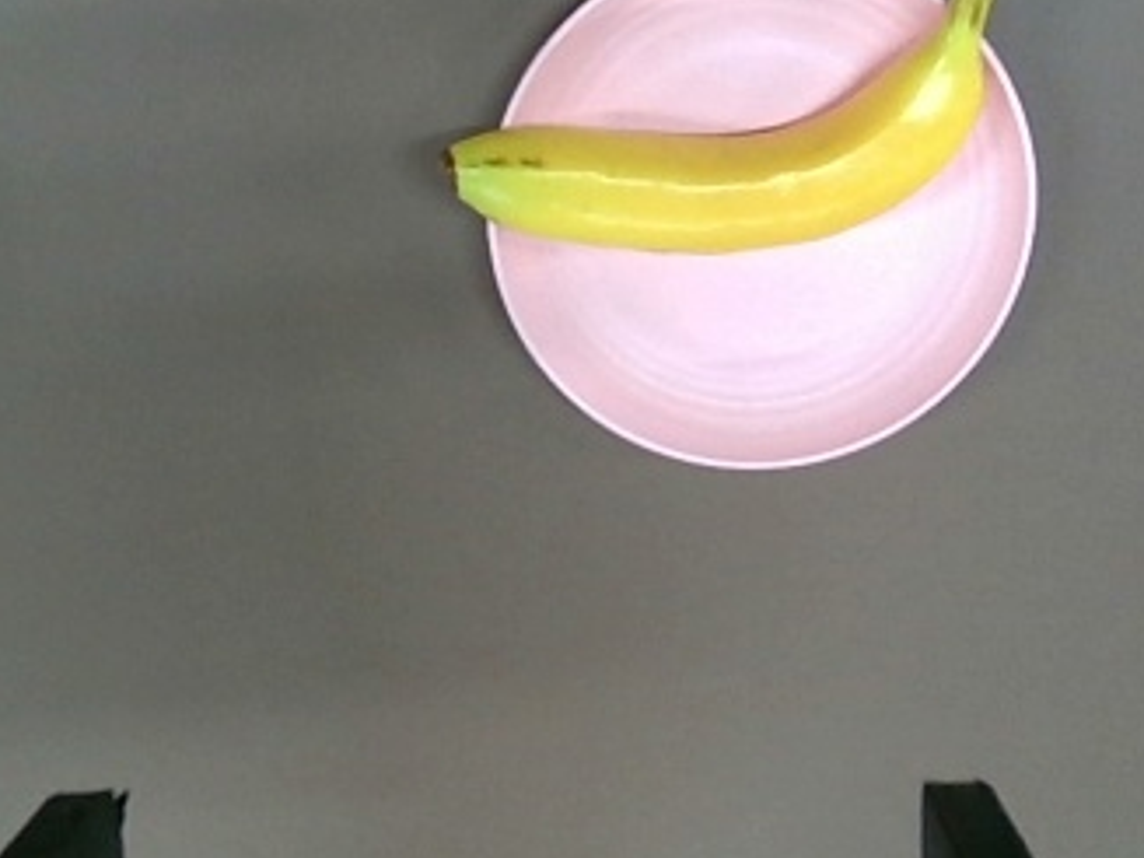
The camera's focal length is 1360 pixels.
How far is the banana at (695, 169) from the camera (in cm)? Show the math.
Physical span: about 16.7 cm
Edge pixels: (520, 233), (984, 66)
Span in pixels = sqrt((984 - 520)^2 + (233 - 66)^2) = 493 px
Distance = focal length * physical span / span in pixels = 1360 * 16.7 / 493 = 46.1 cm
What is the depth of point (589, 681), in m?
0.581
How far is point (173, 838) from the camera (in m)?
0.611
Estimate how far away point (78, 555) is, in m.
0.565
